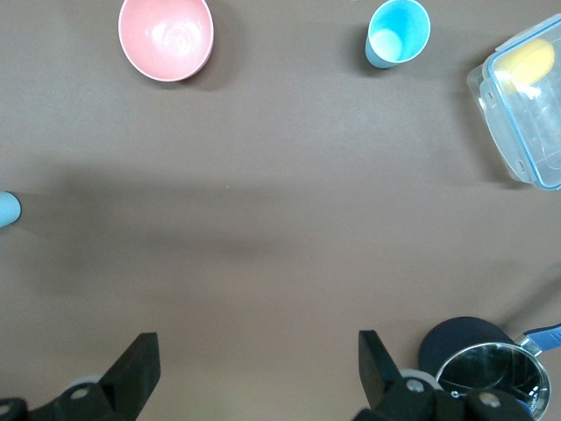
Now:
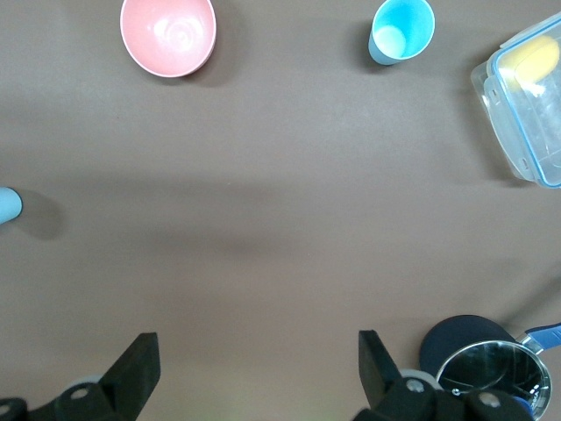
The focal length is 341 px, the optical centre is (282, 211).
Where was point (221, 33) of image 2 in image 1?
[218, 37]
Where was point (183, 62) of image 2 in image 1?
[181, 66]
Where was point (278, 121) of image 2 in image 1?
[276, 124]
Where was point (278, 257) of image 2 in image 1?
[276, 260]
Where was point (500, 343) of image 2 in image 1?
[498, 345]
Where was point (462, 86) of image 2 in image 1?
[458, 89]
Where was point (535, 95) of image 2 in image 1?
[530, 97]
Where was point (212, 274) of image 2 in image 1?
[211, 277]
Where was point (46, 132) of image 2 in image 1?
[45, 136]
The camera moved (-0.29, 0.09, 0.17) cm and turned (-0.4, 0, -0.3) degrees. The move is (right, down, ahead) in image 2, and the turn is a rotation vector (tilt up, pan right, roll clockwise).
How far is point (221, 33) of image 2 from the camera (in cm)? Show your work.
In image 1: (218, 37)
Lens distortion: small
With the camera's turn undone = (218, 37) rotated by (0.4, 0, 0.3) degrees = (219, 34)
Parallax in x = 219 − 221 = -2 px, too small to triangulate
Depth by eye ≈ 51.5 cm
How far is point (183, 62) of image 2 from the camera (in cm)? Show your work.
In image 1: (181, 66)
Lens distortion: small
With the camera's turn undone = (181, 66) rotated by (0.4, 0, 0.3) degrees = (181, 63)
Parallax in x = 181 − 183 = -2 px, too small to triangulate
Depth by eye ≈ 51.4 cm
